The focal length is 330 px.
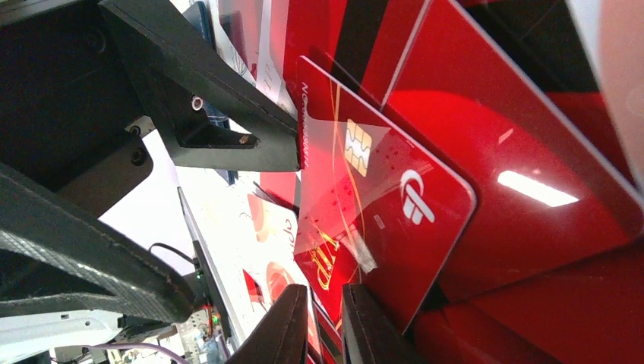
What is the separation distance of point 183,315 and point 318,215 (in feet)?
0.163

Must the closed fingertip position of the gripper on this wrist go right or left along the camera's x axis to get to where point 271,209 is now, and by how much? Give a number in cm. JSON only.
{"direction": "left", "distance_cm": 2.5}

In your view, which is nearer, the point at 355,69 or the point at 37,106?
the point at 355,69

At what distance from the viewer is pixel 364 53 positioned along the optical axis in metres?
0.066

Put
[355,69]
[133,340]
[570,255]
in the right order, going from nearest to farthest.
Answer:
[570,255] < [355,69] < [133,340]

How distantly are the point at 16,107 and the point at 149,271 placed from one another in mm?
75

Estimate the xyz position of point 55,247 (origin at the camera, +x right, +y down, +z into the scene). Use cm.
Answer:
(-5.0, 1.2, 6.1)

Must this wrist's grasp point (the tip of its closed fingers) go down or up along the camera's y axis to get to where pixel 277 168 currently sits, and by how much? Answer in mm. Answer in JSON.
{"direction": "up", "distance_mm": 39}

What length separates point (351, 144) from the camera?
7.7 cm

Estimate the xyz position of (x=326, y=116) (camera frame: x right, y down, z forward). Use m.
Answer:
(0.001, -0.018, 0.084)

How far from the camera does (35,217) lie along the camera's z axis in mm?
61

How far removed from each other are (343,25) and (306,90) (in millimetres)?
25

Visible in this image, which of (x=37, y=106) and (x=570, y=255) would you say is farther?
(x=37, y=106)

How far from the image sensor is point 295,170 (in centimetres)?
10.2

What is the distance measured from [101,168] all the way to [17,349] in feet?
1.222

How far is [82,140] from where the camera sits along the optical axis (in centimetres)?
11.5

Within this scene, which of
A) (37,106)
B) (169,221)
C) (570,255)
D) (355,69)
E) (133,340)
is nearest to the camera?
(570,255)

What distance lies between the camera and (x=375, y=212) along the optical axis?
0.250 feet

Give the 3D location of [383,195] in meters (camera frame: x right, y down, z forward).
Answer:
(0.013, 0.002, 0.072)

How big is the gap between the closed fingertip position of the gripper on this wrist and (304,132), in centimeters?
5.0

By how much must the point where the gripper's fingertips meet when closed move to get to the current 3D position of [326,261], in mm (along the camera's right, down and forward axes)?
(-1, -9, 13)

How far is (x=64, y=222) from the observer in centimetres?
6.1

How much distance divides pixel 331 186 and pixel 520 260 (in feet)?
0.173

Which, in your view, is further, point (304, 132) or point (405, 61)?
point (304, 132)

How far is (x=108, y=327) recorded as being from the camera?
40.8 centimetres

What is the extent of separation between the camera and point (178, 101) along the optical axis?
12.1cm

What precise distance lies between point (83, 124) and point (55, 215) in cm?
6.7
